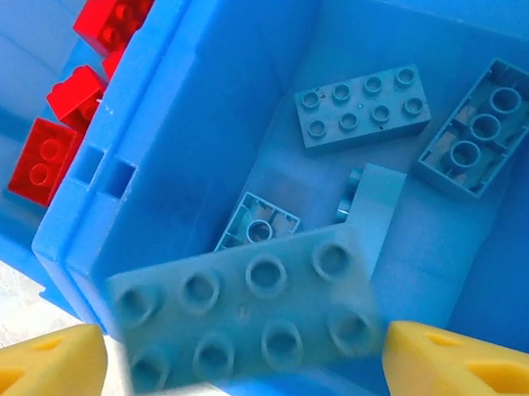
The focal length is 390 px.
> If the left side of the image is trimmed away right up to the gripper, is the blue brick at (379,107) removed?
(1) no
(2) yes
1
> If a divider were set up midway between the teal-blue lego at (501,109) and the blue brick at (379,107), which compartment would the blue brick at (379,107) end up in, from the camera's view: right or left?
(1) right
(2) left
2
